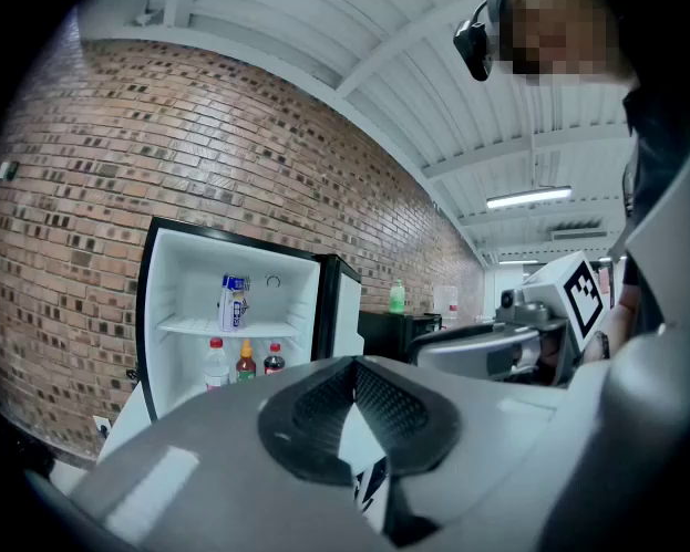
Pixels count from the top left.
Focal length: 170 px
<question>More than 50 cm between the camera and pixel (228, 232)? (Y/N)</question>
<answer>N</answer>
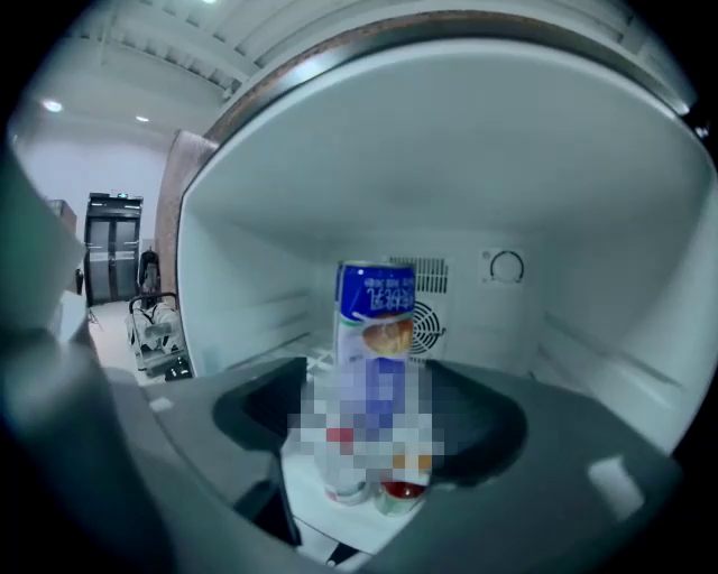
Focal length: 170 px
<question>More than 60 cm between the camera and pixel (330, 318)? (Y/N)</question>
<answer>N</answer>
